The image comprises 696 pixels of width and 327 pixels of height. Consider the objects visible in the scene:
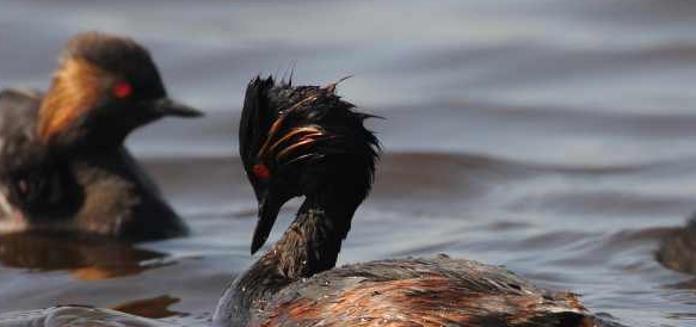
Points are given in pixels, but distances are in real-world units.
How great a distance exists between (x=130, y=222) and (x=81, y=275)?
1138 mm

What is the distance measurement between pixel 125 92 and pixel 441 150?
3376mm

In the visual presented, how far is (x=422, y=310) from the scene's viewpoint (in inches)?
331

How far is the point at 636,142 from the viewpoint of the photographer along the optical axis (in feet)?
50.5

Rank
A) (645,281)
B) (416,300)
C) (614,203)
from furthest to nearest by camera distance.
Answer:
1. (614,203)
2. (645,281)
3. (416,300)

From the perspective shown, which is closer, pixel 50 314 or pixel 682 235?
pixel 50 314

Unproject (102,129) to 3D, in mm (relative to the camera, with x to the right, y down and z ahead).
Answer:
(-1621, -224, 12743)

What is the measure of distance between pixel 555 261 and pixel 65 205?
11.1 feet

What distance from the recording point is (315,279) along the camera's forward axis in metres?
8.85

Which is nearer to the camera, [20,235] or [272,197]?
[272,197]

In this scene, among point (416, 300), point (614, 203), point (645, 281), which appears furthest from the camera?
point (614, 203)

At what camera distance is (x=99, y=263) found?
1182cm

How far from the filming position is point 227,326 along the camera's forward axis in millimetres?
9285

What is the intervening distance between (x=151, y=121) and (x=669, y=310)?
4375 mm

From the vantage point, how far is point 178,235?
12703 millimetres

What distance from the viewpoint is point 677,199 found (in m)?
13.4

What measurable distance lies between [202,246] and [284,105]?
3.51 metres

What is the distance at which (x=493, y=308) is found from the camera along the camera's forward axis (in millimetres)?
8353

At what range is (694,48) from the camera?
59.7 feet

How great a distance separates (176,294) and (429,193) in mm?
3702

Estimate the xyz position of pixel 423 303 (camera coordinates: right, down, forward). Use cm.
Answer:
(33, 61, 841)

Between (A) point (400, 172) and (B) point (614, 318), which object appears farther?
(A) point (400, 172)

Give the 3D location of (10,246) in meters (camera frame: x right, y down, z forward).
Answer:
(-2.15, 0.53, 12.32)
